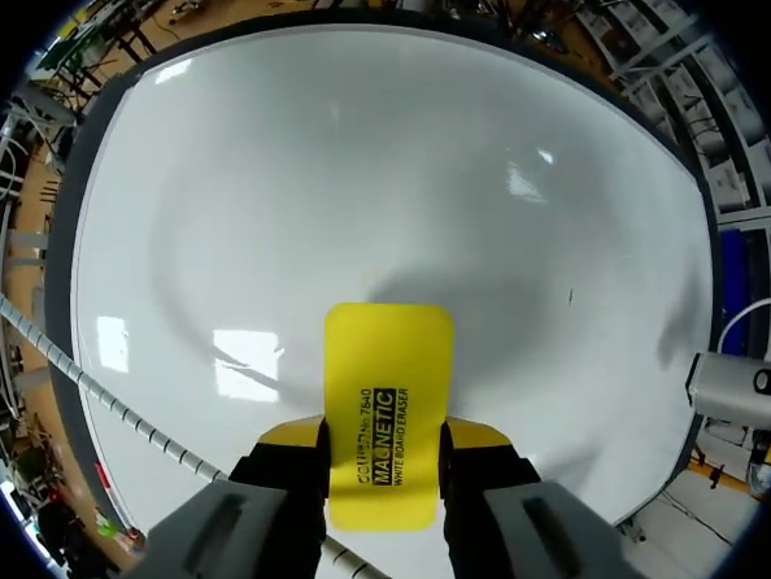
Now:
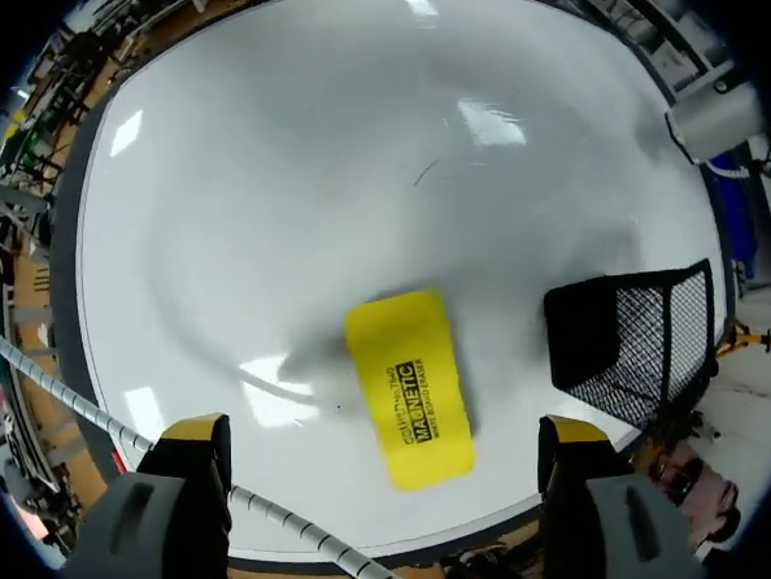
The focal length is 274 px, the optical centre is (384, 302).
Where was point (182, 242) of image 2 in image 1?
[182, 371]
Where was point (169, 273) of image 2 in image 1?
[169, 391]
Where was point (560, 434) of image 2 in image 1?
on the gripper
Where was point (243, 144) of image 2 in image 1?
[252, 295]
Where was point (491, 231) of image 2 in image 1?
hidden
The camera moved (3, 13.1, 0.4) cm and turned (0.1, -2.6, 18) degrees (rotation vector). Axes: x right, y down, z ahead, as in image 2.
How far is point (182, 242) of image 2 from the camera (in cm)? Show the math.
In image 1: (182, 371)
Lens distortion: too large to triangulate
Estimated depth ≈ 15.0 cm
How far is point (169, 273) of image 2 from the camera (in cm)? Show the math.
In image 1: (169, 391)
Lens distortion: too large to triangulate
Estimated depth ≈ 15.0 cm
